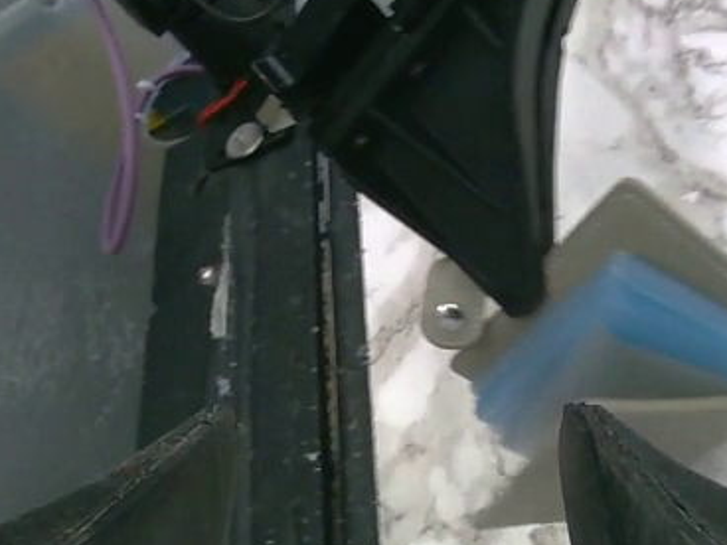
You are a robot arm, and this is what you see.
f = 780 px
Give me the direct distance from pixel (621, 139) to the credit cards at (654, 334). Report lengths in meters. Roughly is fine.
0.21 meters.
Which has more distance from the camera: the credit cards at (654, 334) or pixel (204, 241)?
Pixel (204, 241).
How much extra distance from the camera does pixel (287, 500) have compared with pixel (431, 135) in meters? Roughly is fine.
0.16 meters.
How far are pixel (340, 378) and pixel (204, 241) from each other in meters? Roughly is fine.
0.16 meters.
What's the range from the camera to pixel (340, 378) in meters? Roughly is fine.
0.41 meters.
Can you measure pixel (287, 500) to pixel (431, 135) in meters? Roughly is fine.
0.23 meters.
